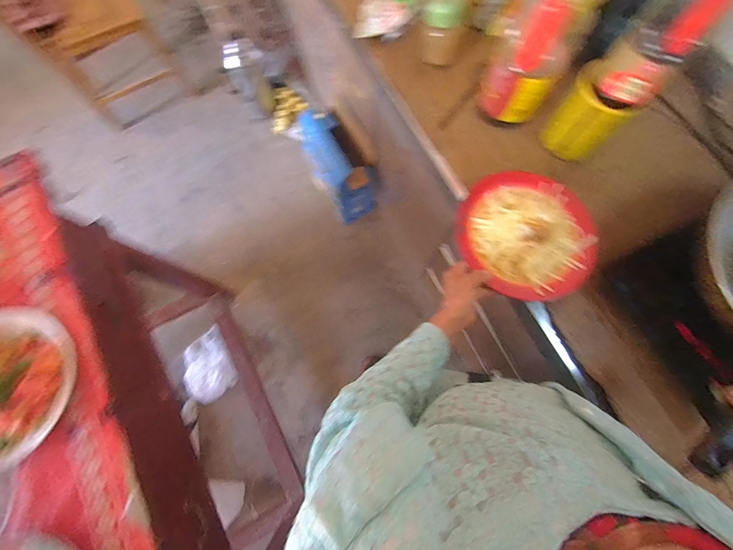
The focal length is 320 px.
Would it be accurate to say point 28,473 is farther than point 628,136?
No

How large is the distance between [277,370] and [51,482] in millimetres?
840

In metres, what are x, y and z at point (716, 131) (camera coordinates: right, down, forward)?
(0.728, -0.298, 0.667)

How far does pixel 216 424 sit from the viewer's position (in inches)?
48.77

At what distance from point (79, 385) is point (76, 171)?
140.3 centimetres

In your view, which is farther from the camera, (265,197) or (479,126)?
(265,197)

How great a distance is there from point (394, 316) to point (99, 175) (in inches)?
57.15

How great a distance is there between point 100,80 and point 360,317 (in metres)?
1.521

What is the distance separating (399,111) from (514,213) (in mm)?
338

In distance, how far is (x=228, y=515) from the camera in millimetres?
1074

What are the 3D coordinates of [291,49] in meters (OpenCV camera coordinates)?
(-0.354, -1.071, 1.518)

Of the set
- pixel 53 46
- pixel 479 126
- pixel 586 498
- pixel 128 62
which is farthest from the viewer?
pixel 128 62

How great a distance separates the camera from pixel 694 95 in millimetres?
672

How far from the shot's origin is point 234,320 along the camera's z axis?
4.104ft

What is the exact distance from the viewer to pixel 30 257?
50.7cm

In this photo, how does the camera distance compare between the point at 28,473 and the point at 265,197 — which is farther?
the point at 265,197

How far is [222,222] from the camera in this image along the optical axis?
1.502 meters

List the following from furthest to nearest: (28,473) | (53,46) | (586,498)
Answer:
(53,46) > (28,473) > (586,498)

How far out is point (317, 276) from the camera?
4.618 feet

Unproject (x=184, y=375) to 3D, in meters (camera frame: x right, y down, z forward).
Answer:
(-0.713, 0.393, 1.257)

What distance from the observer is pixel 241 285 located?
1.445m

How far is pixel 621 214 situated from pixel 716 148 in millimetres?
269

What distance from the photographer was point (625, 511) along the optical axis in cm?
18.2
